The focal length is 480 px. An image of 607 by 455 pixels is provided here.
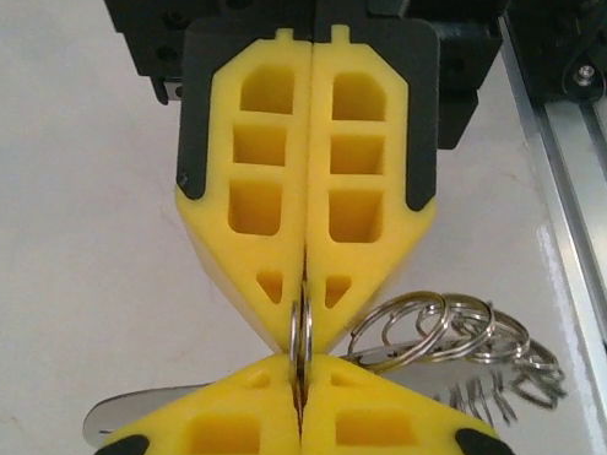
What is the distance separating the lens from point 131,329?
1.064ft

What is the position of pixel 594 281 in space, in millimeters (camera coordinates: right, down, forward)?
(169, 31, 283)

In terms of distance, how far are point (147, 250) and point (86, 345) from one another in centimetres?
7.5

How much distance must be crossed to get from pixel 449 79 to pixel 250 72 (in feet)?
0.219

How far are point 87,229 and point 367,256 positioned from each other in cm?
33.1

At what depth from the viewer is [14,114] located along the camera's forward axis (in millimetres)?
453

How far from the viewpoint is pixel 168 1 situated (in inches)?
4.38

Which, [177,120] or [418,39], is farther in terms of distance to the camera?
[177,120]

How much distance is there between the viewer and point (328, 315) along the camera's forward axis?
0.091m

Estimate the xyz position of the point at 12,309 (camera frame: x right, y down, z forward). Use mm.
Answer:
(-214, 60, 351)

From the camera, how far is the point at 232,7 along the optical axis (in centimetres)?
10.6

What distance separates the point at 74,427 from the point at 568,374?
290mm

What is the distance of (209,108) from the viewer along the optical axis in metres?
0.095

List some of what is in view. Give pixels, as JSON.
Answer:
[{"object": "keyring", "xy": [299, 339]}, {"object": "keys", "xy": [493, 397]}]

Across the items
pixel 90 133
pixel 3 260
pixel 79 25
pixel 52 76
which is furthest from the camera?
pixel 79 25

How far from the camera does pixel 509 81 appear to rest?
353mm

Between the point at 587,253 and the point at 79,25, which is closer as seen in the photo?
the point at 587,253

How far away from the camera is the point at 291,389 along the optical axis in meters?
0.078
